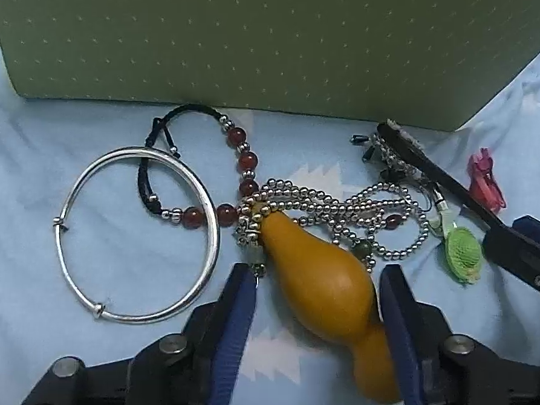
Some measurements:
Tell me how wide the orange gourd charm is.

2.6 cm

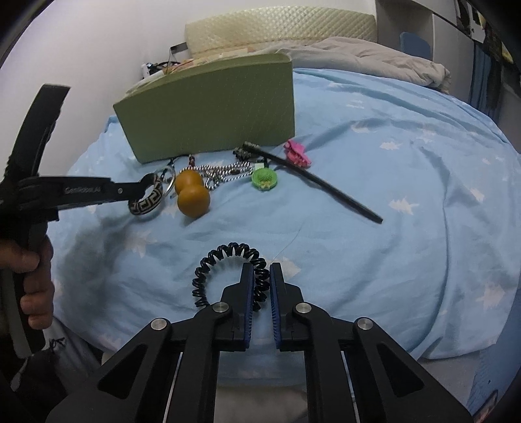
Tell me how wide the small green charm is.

2.4 cm

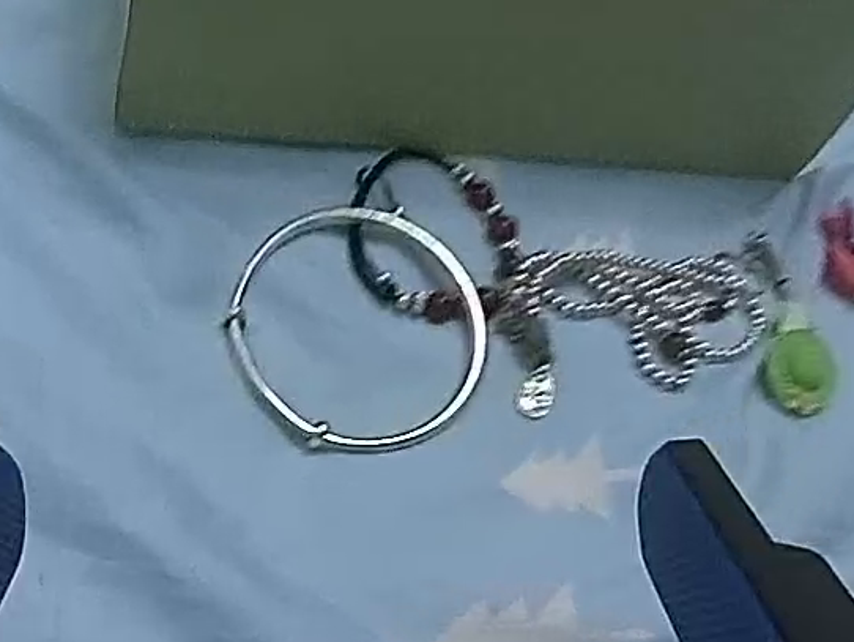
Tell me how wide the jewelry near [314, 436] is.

6.8 cm

